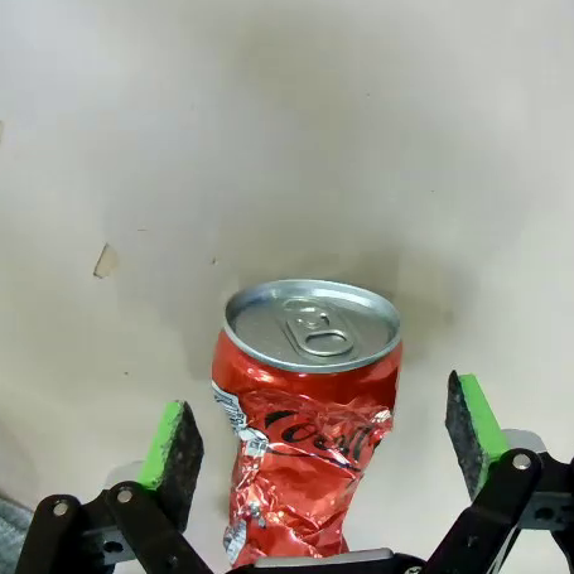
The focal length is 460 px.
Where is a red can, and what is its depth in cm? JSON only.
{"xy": [305, 423], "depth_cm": 11.8}
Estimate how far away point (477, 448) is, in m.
0.109
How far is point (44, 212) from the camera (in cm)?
13.2
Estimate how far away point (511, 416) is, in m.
0.183
